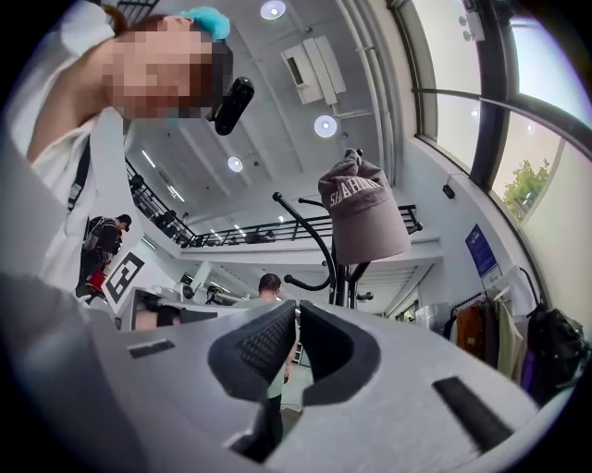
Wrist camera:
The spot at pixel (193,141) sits 4.30 meters from the camera.
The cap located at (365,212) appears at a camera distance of 0.18 meters.
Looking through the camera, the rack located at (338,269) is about 0.27 meters away.
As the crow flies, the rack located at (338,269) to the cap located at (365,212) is 0.14 meters.
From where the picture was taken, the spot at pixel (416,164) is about 1.88 meters away.
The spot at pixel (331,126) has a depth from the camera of 2.63 meters.
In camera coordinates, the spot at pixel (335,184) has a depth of 0.20 meters.
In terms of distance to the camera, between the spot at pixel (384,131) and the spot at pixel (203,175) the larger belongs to the spot at pixel (203,175).
